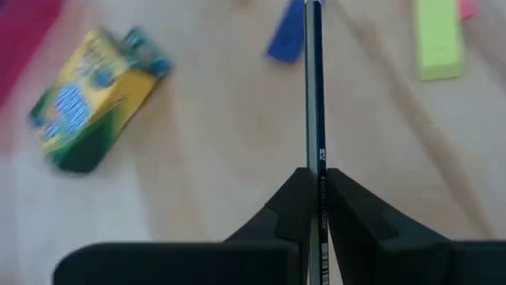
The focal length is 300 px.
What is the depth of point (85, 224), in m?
0.23
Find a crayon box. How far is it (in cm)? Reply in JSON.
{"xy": [88, 101], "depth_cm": 21.9}
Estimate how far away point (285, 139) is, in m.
0.18
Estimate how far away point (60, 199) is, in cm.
24.3
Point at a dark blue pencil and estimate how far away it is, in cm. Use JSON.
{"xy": [313, 92], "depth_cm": 10.8}
